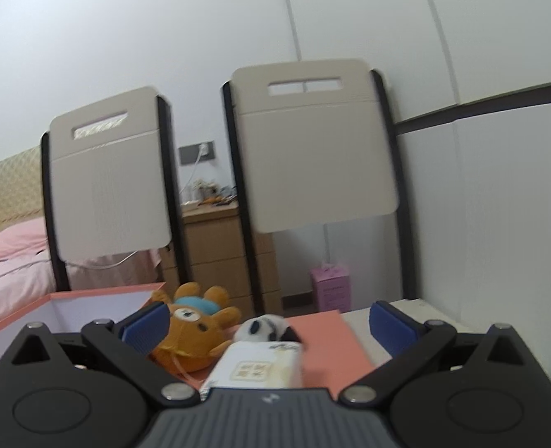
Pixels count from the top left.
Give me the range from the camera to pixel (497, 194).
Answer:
around 0.335 m
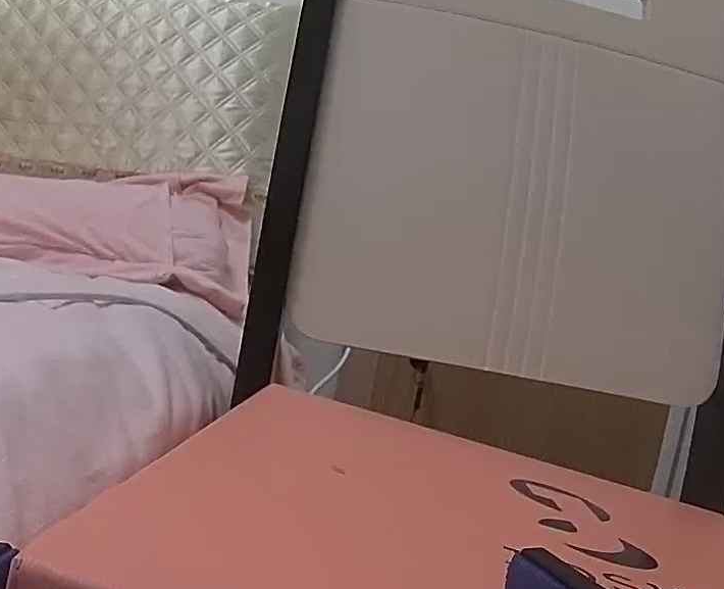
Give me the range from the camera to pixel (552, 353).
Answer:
around 0.470 m
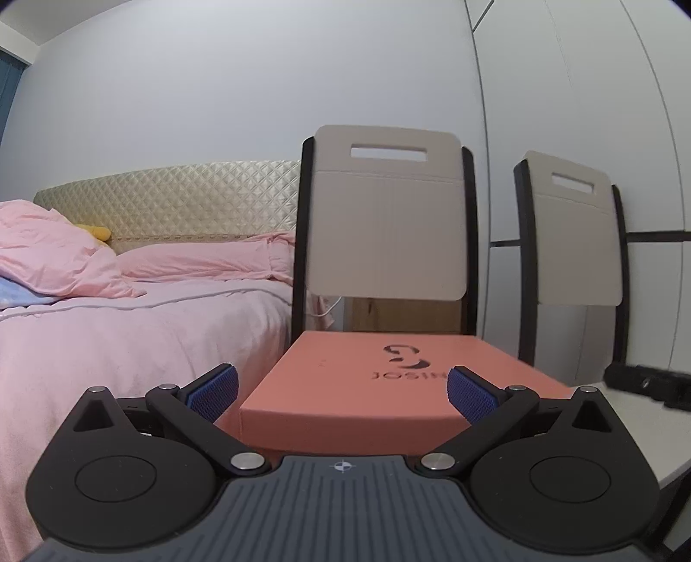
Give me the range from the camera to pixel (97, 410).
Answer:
around 0.072 m
